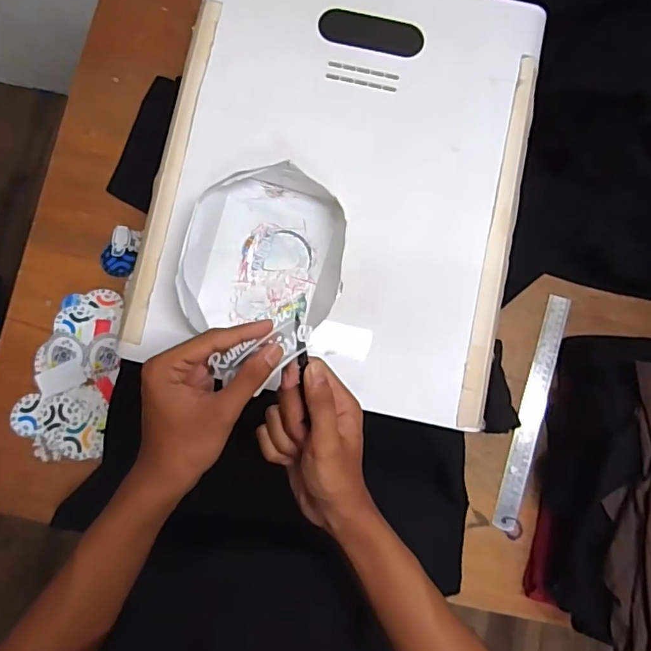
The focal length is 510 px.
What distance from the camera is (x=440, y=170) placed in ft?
1.859

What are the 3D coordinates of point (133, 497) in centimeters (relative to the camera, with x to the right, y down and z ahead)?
(-13.6, 12.1, 36.1)

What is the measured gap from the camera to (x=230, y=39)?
1.818 feet

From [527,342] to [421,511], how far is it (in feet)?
0.911

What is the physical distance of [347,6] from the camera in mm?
569

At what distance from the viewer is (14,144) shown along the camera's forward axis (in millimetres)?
1469

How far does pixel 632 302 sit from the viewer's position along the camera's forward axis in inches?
29.48

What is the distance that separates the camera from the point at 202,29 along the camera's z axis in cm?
55.5

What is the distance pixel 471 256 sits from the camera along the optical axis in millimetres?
568

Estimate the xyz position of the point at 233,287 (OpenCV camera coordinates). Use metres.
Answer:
(-0.100, -0.041, 0.539)

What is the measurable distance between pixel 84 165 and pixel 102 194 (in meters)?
0.049

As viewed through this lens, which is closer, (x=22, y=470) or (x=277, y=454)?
(x=277, y=454)

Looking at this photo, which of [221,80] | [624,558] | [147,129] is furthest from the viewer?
[147,129]

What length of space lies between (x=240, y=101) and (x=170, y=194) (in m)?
0.133

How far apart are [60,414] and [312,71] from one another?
1.767 feet

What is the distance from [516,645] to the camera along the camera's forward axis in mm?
1459

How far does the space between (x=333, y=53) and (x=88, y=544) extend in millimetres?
541

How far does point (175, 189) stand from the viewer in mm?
541

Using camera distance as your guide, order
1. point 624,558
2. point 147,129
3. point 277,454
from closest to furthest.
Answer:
point 277,454 < point 624,558 < point 147,129

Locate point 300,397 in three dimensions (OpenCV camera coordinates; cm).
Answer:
(-2.1, 5.6, 40.9)

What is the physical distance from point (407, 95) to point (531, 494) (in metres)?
0.543

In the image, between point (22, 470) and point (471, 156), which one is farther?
point (22, 470)

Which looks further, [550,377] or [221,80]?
[550,377]
